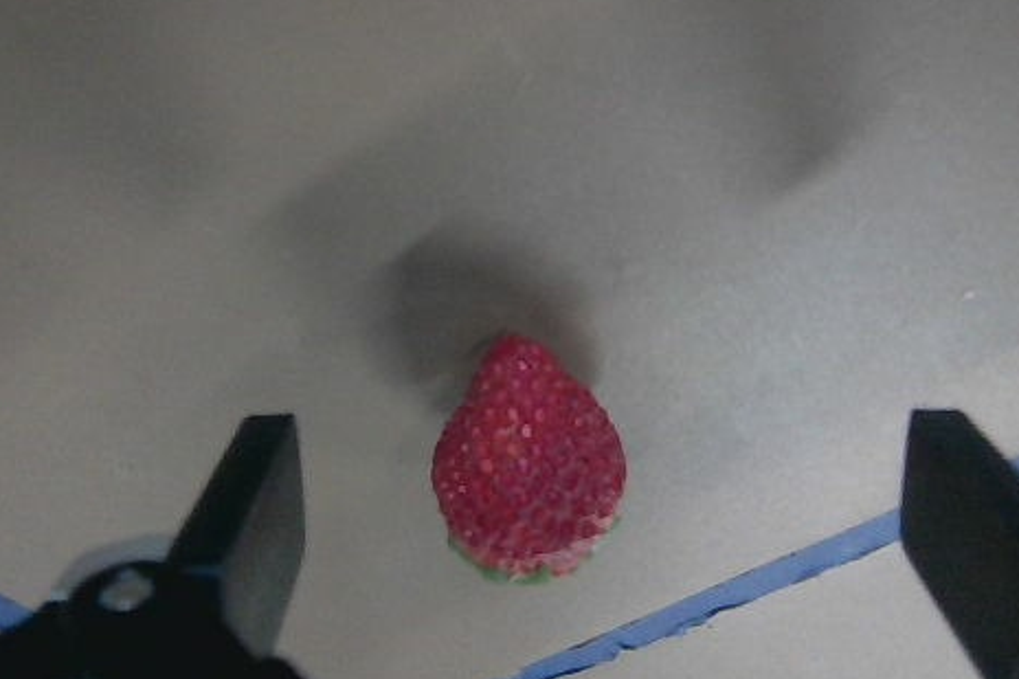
Operator: What's the red strawberry at <530, 453>'s width? Reply in plain English.
Robot: Edge to edge, the red strawberry at <530, 453> spans 1 inch.
Operator: Tell me how far into the scene the red strawberry at <530, 453> sits, measured from the camera. Reply in plain English.
Robot: The range from the camera to the red strawberry at <530, 453> is 6 inches.
